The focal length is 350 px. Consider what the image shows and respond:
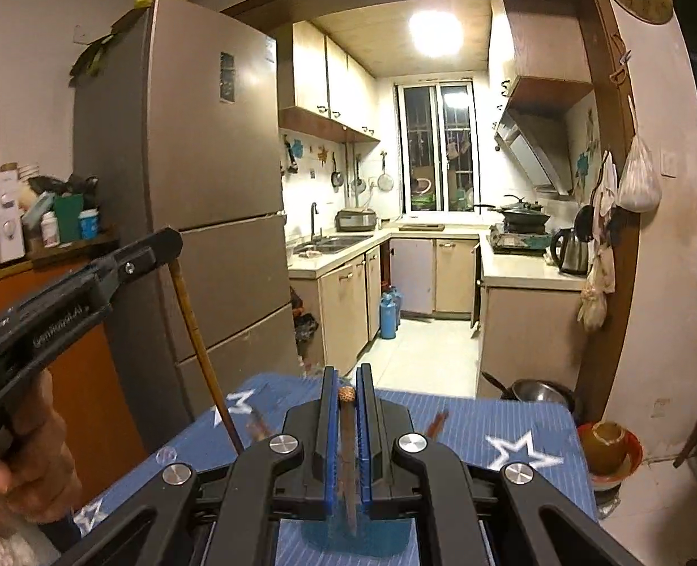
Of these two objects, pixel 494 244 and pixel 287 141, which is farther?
pixel 287 141

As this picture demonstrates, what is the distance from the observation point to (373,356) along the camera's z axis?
2.481 meters

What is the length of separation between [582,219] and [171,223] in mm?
1390

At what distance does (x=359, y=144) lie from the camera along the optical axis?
3.288 metres

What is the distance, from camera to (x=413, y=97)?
310.7 cm

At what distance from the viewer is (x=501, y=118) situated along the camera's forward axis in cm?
194.0

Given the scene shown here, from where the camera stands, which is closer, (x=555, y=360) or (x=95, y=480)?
(x=95, y=480)

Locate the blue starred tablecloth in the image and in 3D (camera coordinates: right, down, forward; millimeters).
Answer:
(511, 442), at (302, 295, 548)

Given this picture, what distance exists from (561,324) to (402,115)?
2.650 metres

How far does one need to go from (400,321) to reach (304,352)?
135.7 centimetres

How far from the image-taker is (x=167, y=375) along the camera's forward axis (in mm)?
906

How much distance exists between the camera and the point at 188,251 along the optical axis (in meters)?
0.865

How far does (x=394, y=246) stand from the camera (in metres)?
3.036

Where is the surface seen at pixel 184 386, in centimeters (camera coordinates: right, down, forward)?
(-46.2, 29.1, 87.6)

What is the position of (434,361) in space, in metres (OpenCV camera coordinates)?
(0.603, 0.552, 2.353)

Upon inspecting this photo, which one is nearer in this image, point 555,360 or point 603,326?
point 603,326

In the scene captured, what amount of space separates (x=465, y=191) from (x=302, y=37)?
85.90 inches

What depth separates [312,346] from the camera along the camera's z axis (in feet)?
6.004
